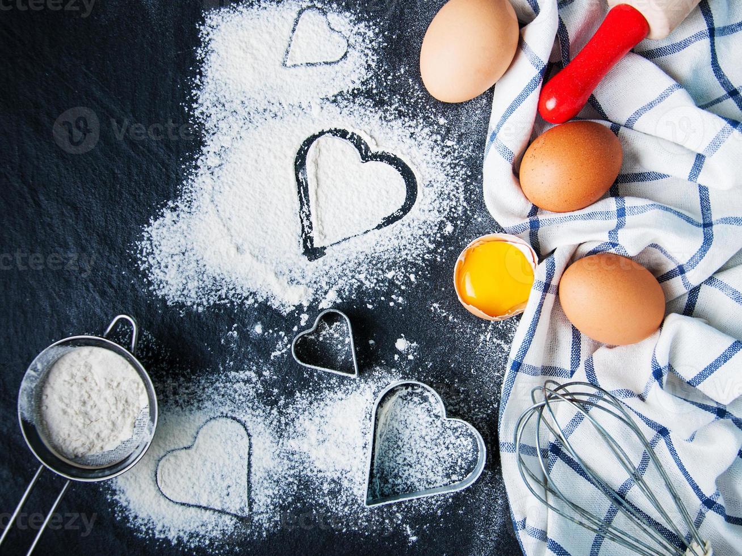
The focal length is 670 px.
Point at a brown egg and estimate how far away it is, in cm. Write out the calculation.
Position in the image: (611, 299)
Edges: (562, 278), (662, 319)
Size in the image = sqrt((662 - 562)^2 + (319 - 278)^2) = 108 px
Physical size ≈ 5.4 cm
Depth = focal length * physical size / size in the image = 670 * 5.4 / 108 = 33.5 cm
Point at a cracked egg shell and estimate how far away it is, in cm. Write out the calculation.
Position in the image: (495, 276)
Edges: (476, 315), (515, 236)
Size in the image = sqrt((515 - 476)^2 + (315 - 236)^2) = 88 px
Physical size ≈ 4.8 cm
Depth = focal length * physical size / size in the image = 670 * 4.8 / 88 = 36.5 cm
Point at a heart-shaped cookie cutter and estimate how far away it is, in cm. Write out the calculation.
Position in the image: (423, 491)
Edges: (377, 398), (454, 491)
Size in the image = sqrt((454 - 377)^2 + (491 - 398)^2) = 121 px
Physical size ≈ 6.5 cm
Depth = focal length * physical size / size in the image = 670 * 6.5 / 121 = 36.0 cm
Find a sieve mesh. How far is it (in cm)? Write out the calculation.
Position in the image: (93, 458)
Edges: (33, 370), (127, 456)
Size in the image = sqrt((127 - 33)^2 + (456 - 370)^2) = 127 px
Physical size ≈ 6.5 cm
Depth = focal length * physical size / size in the image = 670 * 6.5 / 127 = 34.3 cm
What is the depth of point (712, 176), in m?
0.35
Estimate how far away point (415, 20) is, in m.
0.38
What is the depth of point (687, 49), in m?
0.35
